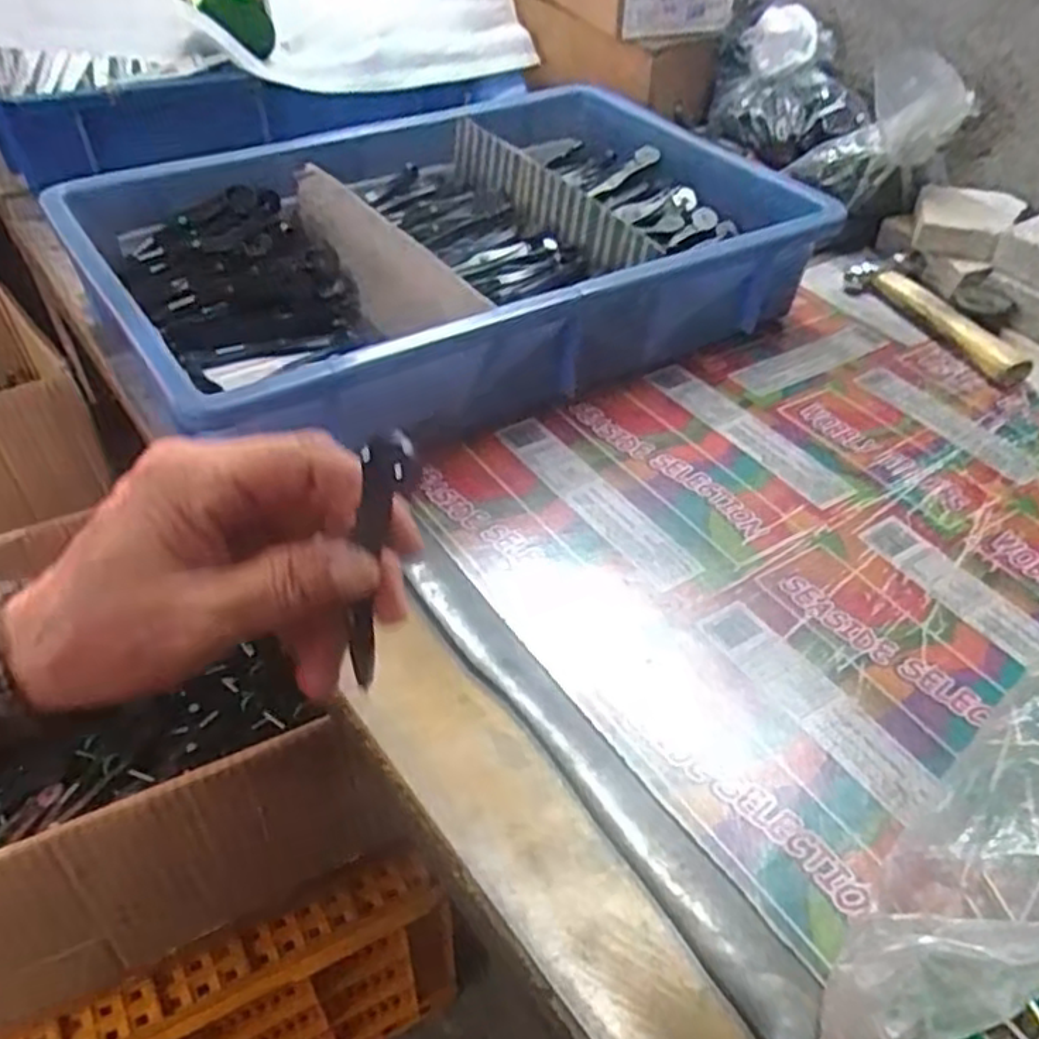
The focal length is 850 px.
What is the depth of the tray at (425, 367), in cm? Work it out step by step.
Edges: (98, 348), (842, 207)
Actual span ≈ 49.3 cm
Apparent span = √((842 − 98)² + (348 − 207)²) = 757 px
Distance = focal length × actual span ÷ apparent span = 850 × 49.3 ÷ 757 = 55.4 cm
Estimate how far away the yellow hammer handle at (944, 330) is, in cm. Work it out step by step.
Edges: (878, 272), (1023, 380)
Actual span ≈ 12.3 cm
Apparent span = √((1023 − 878)² + (380 − 272)²) = 181 px
Distance = focal length × actual span ÷ apparent span = 850 × 12.3 ÷ 181 = 57.8 cm
